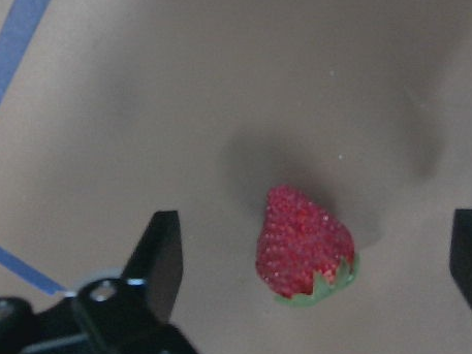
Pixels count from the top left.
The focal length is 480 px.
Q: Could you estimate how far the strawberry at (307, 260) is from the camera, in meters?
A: Approximately 0.14 m.
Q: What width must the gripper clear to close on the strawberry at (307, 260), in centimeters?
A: About 3 cm, judging by the image.
